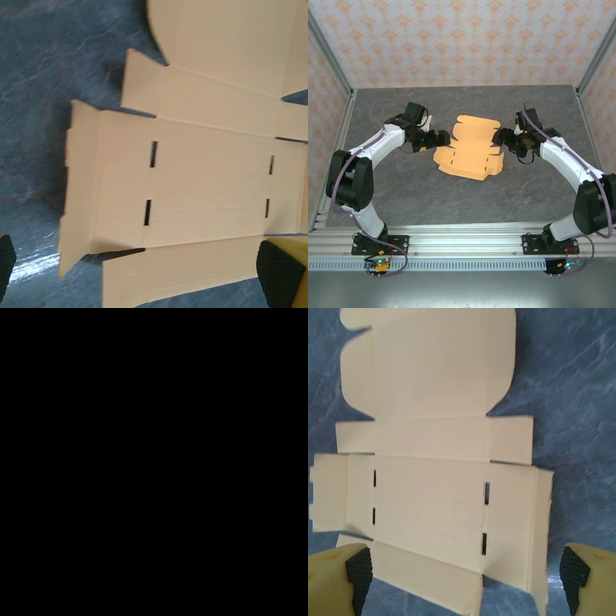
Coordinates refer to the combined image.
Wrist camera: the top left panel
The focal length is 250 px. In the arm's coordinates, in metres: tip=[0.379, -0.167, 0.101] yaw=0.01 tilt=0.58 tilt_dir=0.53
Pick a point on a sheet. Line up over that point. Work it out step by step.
Sheet: at (212, 167)
Where the gripper would land: (83, 198)
Offset right in the picture ≈ 0.126 m
Offset up in the picture ≈ -0.001 m
Picture right, in the arm's axes = (cos(yaw), sin(yaw)) = (cos(0.01), sin(0.01)) = (1.000, 0.010)
Picture up, in the arm's axes = (-sin(yaw), cos(yaw)) = (-0.010, 1.000)
Move = offset right × picture right + offset up × picture up = 0.126 × (1.000, 0.010) + (-0.001) × (-0.010, 1.000) = (0.126, 0.000) m
Goal = tip + move = (0.379, -0.167) + (0.126, 0.000) = (0.505, -0.167) m
Length of the move = √(0.126² + 0.000²) = 0.126 m
Already lined up (within 0.02 m)? 0.126 ≥ 0.02, so no
